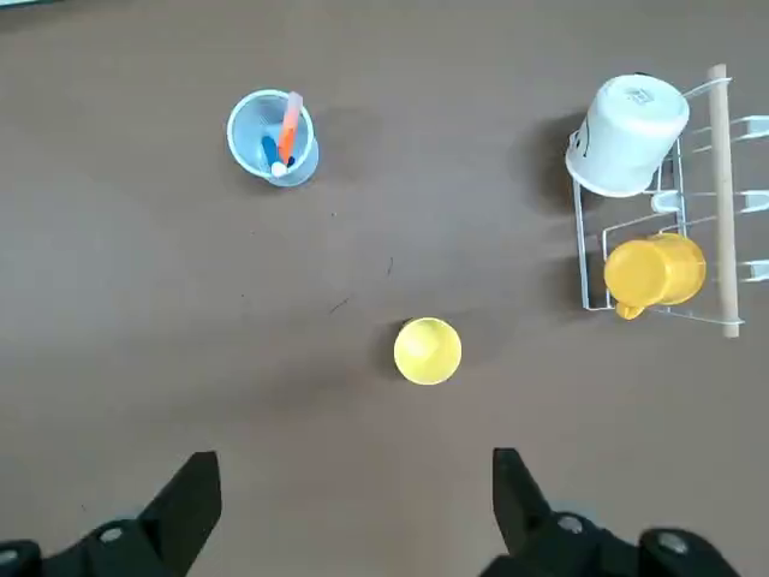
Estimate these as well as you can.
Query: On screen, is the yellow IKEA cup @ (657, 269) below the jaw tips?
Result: no
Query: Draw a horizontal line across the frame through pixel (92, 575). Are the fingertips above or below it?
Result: above
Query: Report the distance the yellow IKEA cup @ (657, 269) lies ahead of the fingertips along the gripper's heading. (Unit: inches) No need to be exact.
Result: about 11 in
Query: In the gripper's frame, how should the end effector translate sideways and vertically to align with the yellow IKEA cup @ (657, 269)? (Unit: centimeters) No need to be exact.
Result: 26 cm right, then 4 cm up
